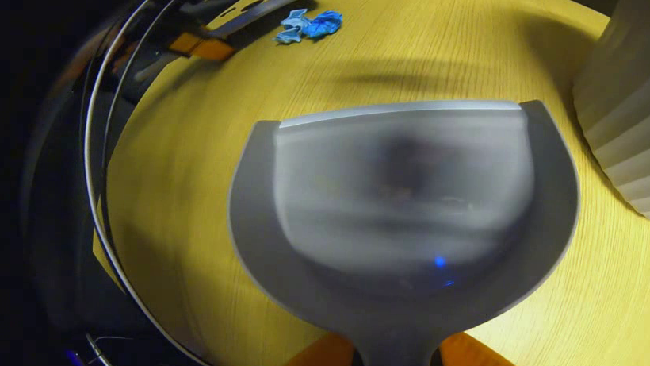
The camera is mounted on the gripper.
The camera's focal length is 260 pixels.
(1) farther from camera: the spot at pixel <275, 141> than the spot at pixel <510, 151>?
A: No
B: Yes
Solution: B
(2) What's the depth of the spot at pixel <248, 344> in this frame?
A: 32 cm
B: 62 cm
C: 17 cm
Solution: C
(3) The spot at pixel <432, 119> is how far from the camera?
A: 8 cm
B: 14 cm
Solution: B
(4) How far away does the spot at pixel <553, 182> sit from the point where this was shot?
A: 6 cm
B: 25 cm
C: 9 cm
D: 15 cm
Solution: C
(5) What depth does the camera see the spot at pixel <355, 246> at?
A: 24 cm
B: 14 cm
Solution: B
(6) Camera-to-spot at pixel <385, 239> range?
A: 31 cm
B: 20 cm
C: 13 cm
D: 9 cm
Solution: C
(7) Kindly provide the distance between the spot at pixel <248, 344> and the spot at pixel <275, 141>.
A: 18 cm
B: 38 cm
Solution: A
(8) Tell me how far it is between the spot at pixel <510, 151> and the spot at pixel <553, 182>.
A: 6 cm
B: 3 cm
Solution: B
